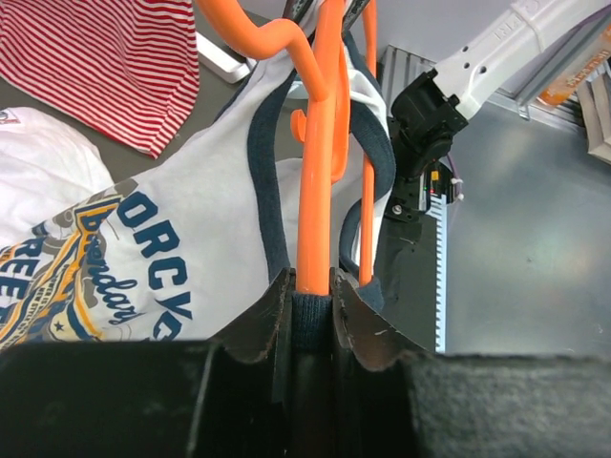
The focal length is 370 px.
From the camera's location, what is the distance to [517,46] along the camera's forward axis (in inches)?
15.38

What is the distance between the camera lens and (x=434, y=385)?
0.104 ft

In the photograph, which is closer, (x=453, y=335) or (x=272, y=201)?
(x=272, y=201)

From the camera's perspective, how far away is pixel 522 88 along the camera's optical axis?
74.1 cm

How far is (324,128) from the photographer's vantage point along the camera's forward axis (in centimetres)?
12.2

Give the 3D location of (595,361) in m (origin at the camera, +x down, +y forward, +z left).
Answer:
(0.012, 0.033, -0.026)

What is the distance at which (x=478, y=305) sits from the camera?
0.493m

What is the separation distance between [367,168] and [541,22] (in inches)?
12.50

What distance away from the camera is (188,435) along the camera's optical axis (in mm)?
33

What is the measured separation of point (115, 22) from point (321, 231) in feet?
1.573

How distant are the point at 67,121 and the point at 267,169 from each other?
1.351ft

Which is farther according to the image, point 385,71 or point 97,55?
point 385,71

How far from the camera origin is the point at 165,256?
235 millimetres

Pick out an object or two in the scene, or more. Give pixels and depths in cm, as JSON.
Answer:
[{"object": "printed chest", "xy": [143, 257], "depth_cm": 23.9}]

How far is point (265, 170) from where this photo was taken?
18.3 cm

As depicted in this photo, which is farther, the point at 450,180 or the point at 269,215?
the point at 450,180

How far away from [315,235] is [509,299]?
494mm

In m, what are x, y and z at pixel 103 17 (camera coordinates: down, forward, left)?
(-0.260, 0.451, 0.253)
